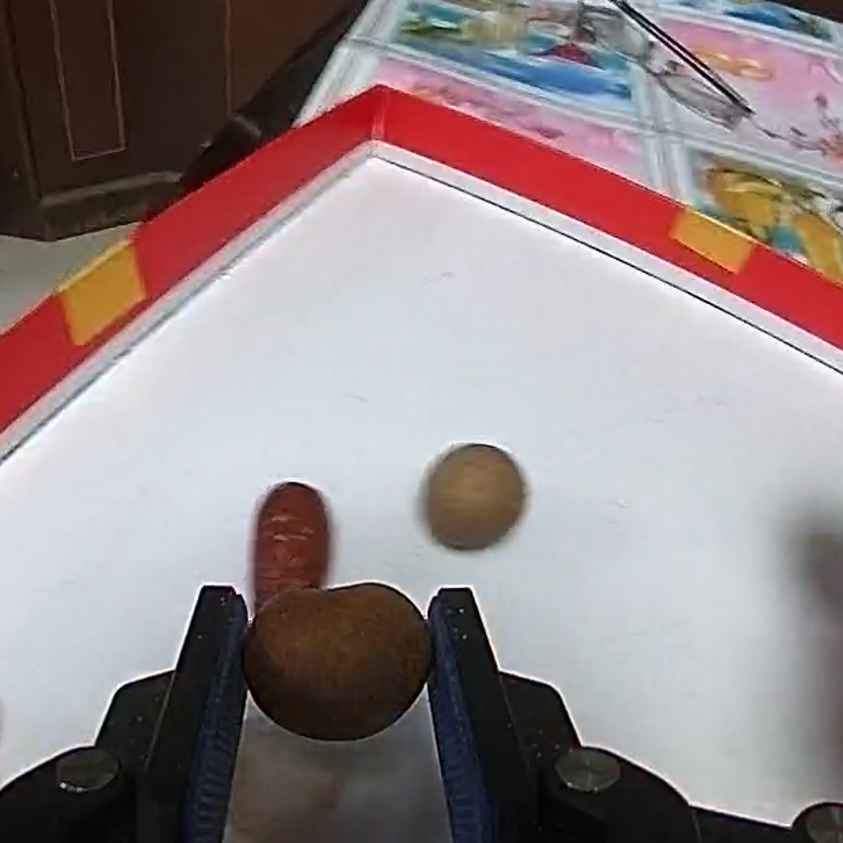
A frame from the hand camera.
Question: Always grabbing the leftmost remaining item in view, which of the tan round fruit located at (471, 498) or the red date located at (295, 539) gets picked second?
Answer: the tan round fruit

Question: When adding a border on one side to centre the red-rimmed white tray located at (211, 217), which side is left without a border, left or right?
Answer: right

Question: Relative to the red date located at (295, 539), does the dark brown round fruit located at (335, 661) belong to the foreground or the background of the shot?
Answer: the foreground

